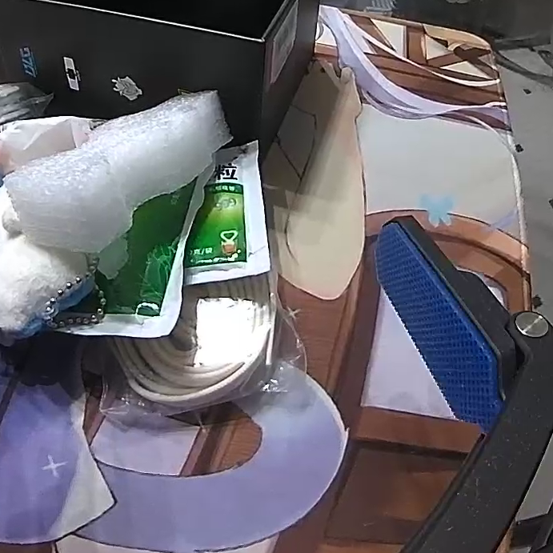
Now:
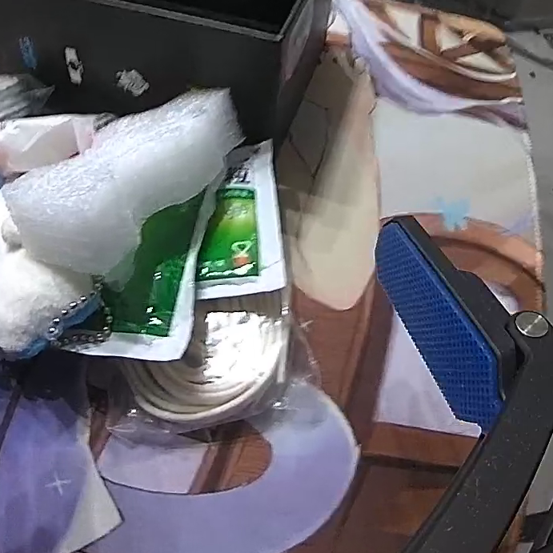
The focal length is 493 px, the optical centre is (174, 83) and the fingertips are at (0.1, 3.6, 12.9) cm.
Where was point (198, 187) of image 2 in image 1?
[188, 178]
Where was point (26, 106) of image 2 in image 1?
[26, 112]
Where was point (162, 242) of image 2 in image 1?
[153, 230]
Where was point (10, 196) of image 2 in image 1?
[11, 183]
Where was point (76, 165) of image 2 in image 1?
[73, 154]
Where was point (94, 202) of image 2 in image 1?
[89, 183]
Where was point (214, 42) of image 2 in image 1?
[204, 51]
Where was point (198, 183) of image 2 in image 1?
[188, 174]
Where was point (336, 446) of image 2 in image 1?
[325, 429]
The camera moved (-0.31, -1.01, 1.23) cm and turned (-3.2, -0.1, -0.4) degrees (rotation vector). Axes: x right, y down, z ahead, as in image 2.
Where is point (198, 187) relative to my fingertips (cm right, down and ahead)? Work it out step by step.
Match in image 1: (188, 178)
Lens distortion: small
With the camera's turn undone = (188, 178) rotated by (3.2, 0.1, 0.4) degrees = (188, 150)
Parallax in y = 150 - 187 = -37 px
Pixels from centre = 150 - 83 = 67 px
Depth = (focal length * move down - pixels from centre * move ahead) / parallax = (493 * (-1.01) - 67 * 1.23) / (-37) = (-497.93 - 82.41) / (-37) = -580.34 / (-37) = 15.7 cm
Right of the camera = (x - centre x) * depth / focal length = (198 - 174) * 15.7 / 493 = 0.8 cm
Down from the camera = (y - centre y) * depth / focal length = (187 - 83) * 15.7 / 493 = 3.3 cm
From the fingertips = (right, down, depth) - fingertips = (0.8, 3.3, 15.7) - (0.1, 3.6, 12.9) = (0.7, -0.3, 2.8) cm
Would the fingertips close on that exact spot? no
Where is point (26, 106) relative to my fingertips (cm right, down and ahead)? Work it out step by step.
Match in image 1: (26, 112)
Lens distortion: small
With the camera's turn undone = (26, 112) rotated by (3.2, 0.1, 0.4) degrees = (27, 83)
Parallax in y = 83 - 106 = -23 px
Pixels from centre = 83 - 83 = 0 px
Depth = (focal length * move down - pixels from centre * move ahead) / parallax = (493 * (-1.01) - 0 * 1.23) / (-23) = (-497.93 - 0) / (-23) = -497.93 / (-23) = 21.6 cm
Right of the camera ≈ -6.8 cm
Down from the camera ≈ 1.0 cm
From the fingertips = (right, down, depth) - fingertips = (-6.8, 1.0, 21.6) - (0.1, 3.6, 12.9) = (-6.9, -2.6, 8.7) cm
Would the fingertips close on that exact spot? no
